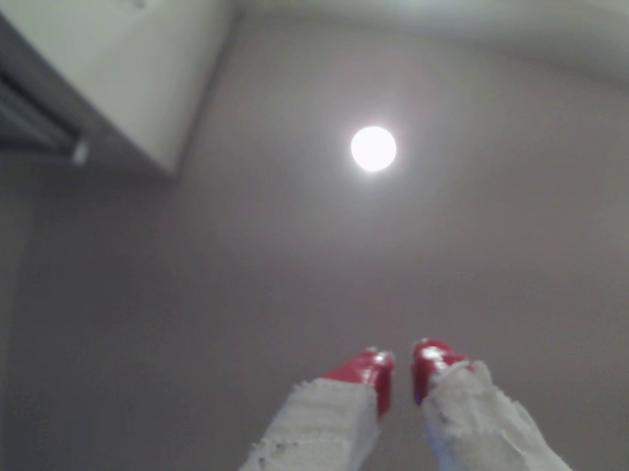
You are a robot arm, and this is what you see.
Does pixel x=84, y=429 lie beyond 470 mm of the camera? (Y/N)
Y

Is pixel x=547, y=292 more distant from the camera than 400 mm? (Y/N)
Y

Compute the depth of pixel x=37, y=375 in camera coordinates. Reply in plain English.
That's 800 mm.

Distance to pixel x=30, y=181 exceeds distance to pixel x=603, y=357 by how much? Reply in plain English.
Around 155 mm deeper.

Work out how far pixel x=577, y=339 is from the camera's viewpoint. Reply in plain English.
729 mm or so.

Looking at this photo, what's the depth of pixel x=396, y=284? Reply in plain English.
Roughly 769 mm.

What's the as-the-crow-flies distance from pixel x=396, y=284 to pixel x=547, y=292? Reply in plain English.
Roughly 231 mm.

